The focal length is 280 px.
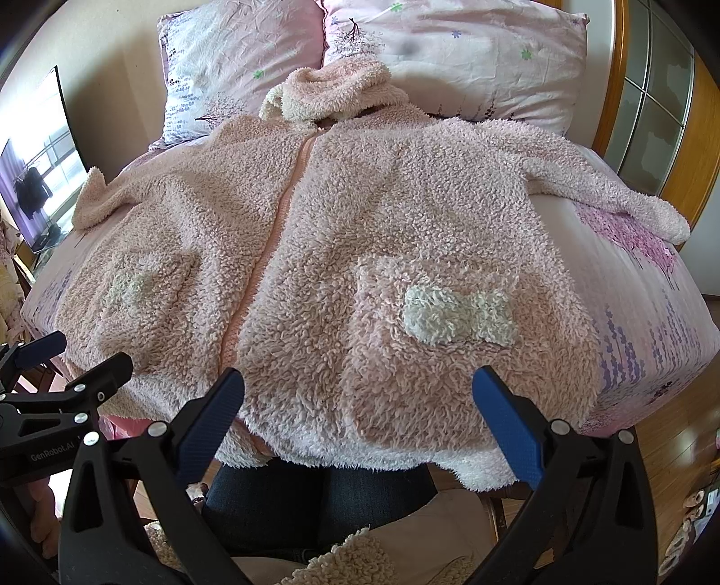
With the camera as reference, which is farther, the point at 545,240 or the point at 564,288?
the point at 545,240

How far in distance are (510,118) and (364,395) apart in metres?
0.563

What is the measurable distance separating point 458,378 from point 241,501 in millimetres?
315

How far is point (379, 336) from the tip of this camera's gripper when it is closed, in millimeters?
26

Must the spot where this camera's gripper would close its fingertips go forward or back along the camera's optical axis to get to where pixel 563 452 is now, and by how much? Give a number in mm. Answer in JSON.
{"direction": "back", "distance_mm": 77}

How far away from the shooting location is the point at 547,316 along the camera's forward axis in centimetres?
14.8

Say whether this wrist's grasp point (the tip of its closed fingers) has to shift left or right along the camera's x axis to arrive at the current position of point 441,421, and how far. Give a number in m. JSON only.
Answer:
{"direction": "right", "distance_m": 0.041}

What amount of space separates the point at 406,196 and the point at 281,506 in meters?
0.378

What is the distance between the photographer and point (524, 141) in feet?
0.936

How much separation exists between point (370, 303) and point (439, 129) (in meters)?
0.311

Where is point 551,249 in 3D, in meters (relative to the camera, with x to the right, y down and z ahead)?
(0.156, -0.039, 0.185)

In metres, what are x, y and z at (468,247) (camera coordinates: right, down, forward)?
(0.081, -0.037, 0.192)

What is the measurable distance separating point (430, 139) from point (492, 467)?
1.158 ft

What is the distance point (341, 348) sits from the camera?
0.153 metres

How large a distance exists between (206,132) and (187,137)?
5.9cm

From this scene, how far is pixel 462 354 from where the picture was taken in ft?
0.448

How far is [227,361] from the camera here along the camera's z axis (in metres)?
0.157

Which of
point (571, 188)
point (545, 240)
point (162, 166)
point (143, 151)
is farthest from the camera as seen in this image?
point (143, 151)

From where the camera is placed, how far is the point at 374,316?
15.7 cm

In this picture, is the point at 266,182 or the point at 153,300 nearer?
the point at 153,300

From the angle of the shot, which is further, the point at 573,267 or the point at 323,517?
the point at 323,517

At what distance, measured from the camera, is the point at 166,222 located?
9.96 inches

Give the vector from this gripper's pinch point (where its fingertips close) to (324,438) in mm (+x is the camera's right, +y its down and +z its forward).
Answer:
(-20, 41, 8)

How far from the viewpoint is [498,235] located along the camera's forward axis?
0.669 feet

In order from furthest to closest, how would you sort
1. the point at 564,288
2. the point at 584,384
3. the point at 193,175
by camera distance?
the point at 193,175, the point at 564,288, the point at 584,384

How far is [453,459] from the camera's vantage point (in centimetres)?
14.1

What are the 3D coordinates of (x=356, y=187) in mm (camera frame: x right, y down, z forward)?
(-3, -106, 254)
